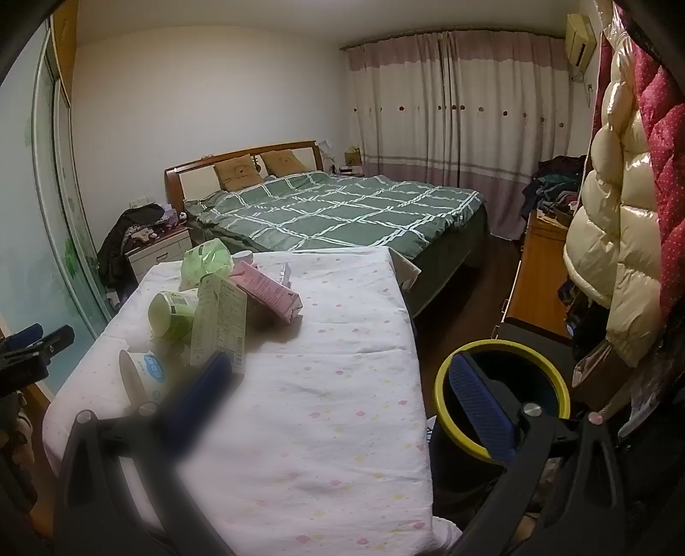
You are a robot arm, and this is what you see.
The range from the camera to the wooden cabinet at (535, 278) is 786 mm.
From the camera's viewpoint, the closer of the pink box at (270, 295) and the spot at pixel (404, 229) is the pink box at (270, 295).
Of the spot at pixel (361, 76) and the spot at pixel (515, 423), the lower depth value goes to the spot at pixel (515, 423).
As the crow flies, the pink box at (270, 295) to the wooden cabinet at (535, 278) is 933 mm.
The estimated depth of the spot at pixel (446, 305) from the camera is 1670 mm.
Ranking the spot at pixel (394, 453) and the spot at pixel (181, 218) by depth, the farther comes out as the spot at pixel (181, 218).
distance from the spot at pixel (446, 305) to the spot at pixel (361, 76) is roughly 3248 mm
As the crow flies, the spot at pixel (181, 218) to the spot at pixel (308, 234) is 1503 mm.
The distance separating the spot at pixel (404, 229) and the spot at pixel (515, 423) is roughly 1185 mm.
